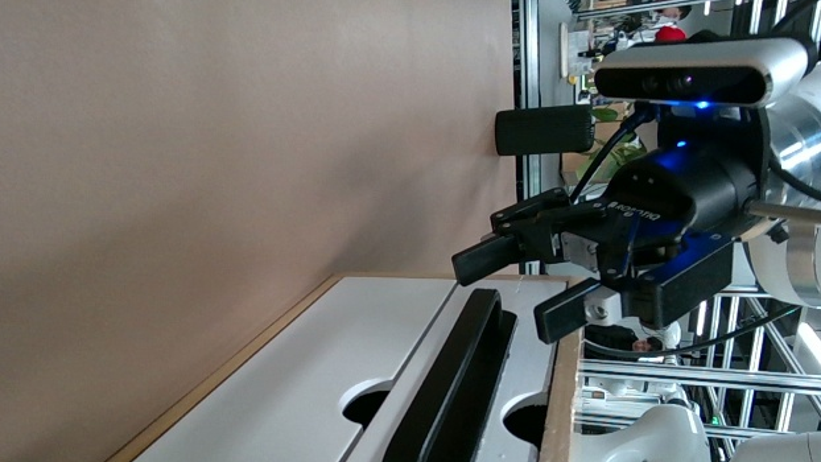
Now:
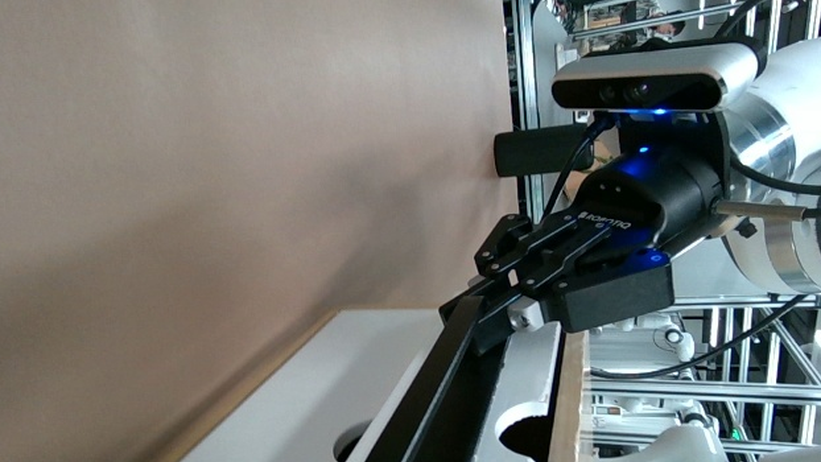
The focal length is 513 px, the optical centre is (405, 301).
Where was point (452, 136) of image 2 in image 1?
[455, 111]
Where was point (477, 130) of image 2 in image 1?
[479, 106]
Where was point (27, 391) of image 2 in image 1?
[45, 338]
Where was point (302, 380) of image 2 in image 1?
[306, 344]
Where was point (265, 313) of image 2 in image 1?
[271, 277]
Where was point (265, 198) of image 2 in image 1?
[274, 163]
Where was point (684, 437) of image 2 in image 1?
[667, 417]
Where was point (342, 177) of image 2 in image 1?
[348, 146]
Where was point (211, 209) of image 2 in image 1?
[222, 170]
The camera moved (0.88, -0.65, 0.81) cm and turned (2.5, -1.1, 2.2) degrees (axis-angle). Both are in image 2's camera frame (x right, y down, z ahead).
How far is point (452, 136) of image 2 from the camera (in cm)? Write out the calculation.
Same point in image 1: (455, 111)
Lens distortion: small
With the camera's turn undone = (455, 111) rotated by (-2.5, 1.1, -2.2) degrees = (457, 134)
Disparity in x = 457 − 452 = 5 px, too small to triangulate
Estimated depth ≈ 80.5 cm
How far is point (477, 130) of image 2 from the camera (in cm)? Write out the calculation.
Same point in image 1: (479, 106)
Lens distortion: small
With the camera's turn undone = (479, 106) rotated by (-2.5, 1.1, -2.2) degrees = (481, 128)
Disparity in x = 481 − 477 = 4 px, too small to triangulate
Estimated depth ≈ 95.8 cm
